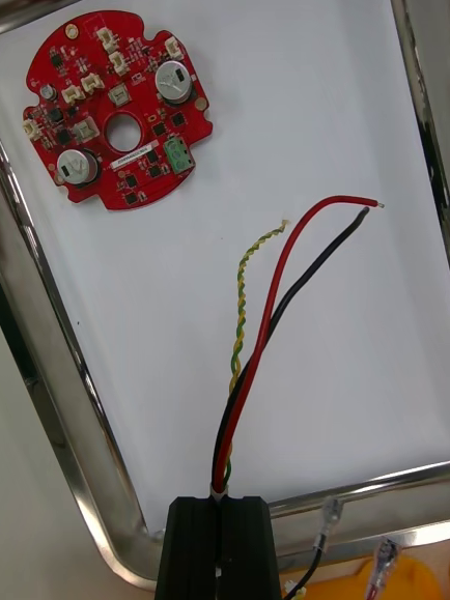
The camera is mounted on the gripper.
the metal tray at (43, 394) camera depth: 0.215 m
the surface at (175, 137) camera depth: 0.210 m
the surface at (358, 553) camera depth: 0.217 m
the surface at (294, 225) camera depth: 0.219 m
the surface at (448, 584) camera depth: 0.249 m
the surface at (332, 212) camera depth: 0.216 m
